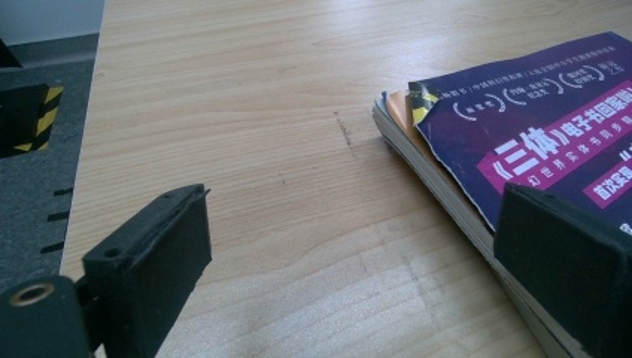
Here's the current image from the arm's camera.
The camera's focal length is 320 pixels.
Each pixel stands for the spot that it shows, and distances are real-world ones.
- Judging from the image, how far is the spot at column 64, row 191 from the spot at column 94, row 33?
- 68.6 centimetres
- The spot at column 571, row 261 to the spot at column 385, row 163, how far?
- 11.3 centimetres
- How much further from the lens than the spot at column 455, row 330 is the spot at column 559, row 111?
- 3.8 centimetres
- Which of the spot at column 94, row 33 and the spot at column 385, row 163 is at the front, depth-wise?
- The spot at column 385, row 163
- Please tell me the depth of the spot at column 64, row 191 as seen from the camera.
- 86.2 centimetres
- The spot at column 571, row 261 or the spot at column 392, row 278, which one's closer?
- The spot at column 571, row 261
